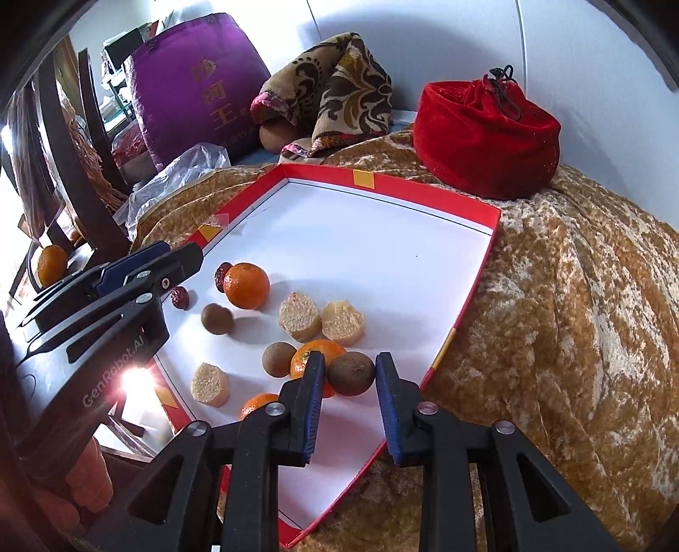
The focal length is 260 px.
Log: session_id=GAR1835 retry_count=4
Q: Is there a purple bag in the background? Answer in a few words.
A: Yes, there is.
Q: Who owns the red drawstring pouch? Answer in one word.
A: Unknown
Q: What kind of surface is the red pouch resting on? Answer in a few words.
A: A shiny golden-brown cloth
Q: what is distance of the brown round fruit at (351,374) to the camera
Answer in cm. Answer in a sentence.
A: The depth is 10.6 centimeters.
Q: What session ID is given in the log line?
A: The session ID is GAR1835.
